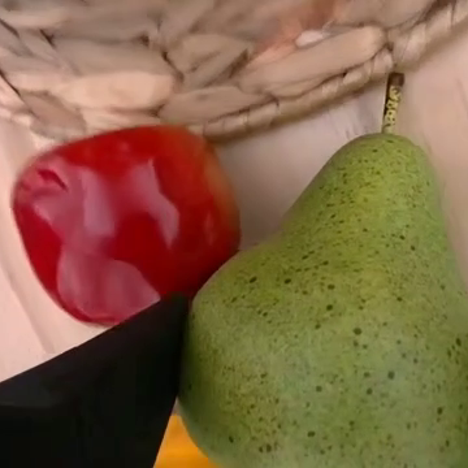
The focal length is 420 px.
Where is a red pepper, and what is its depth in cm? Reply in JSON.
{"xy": [122, 221], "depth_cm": 11.2}
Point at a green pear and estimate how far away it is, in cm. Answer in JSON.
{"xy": [347, 326], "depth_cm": 7.4}
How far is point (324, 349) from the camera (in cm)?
7.4
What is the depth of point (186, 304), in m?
0.099
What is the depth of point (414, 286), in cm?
8.0
